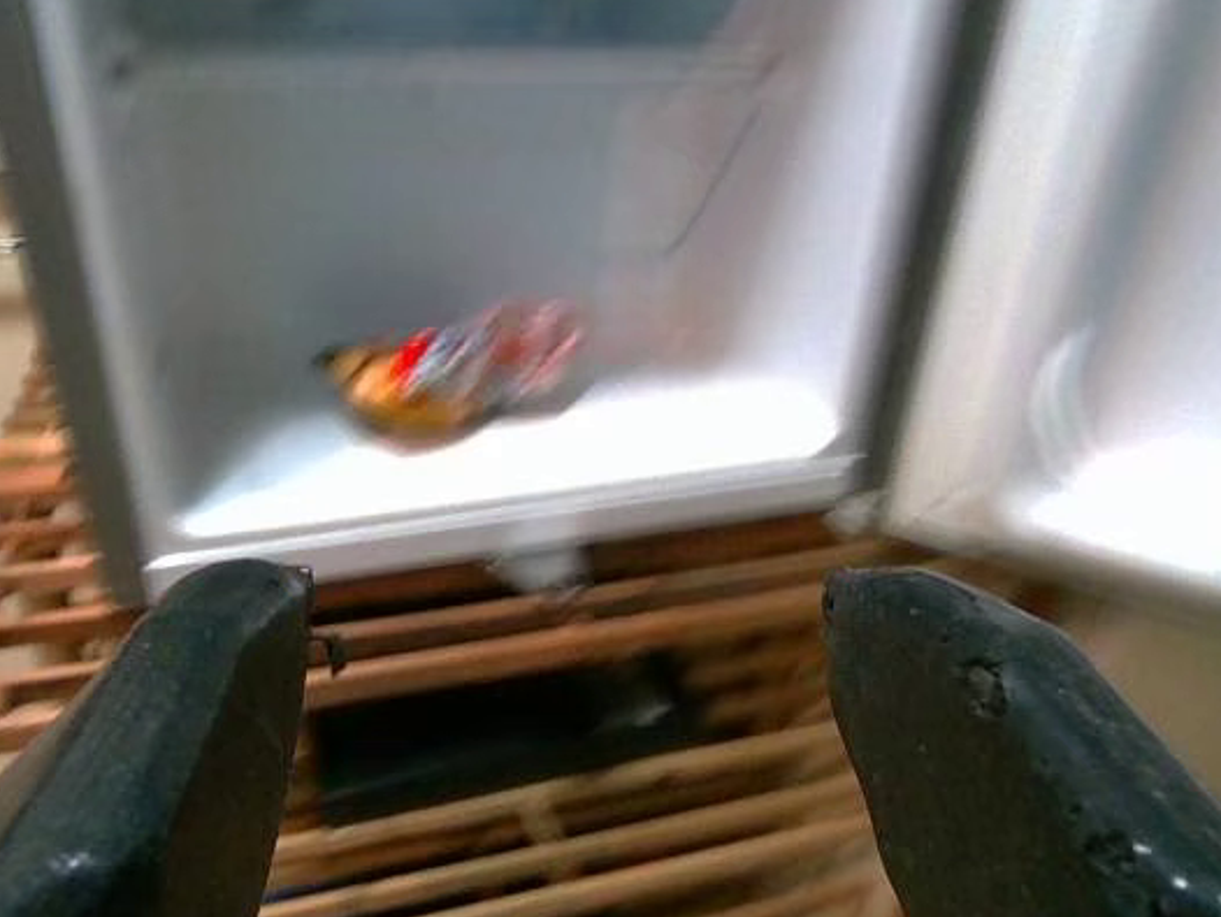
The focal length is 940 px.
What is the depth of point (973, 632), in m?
0.076
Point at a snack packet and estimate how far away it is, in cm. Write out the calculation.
Location: (449, 365)
Endpoints: (346, 405), (582, 344)
Apparent span = √((582 - 346)² + (405 - 344)²) = 244 px
True span ≈ 13.4 cm
Distance = focal length · true span / apparent span = 940 · 13.4 / 244 = 51.6 cm
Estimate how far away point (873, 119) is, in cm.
43.1
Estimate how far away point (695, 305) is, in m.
0.587
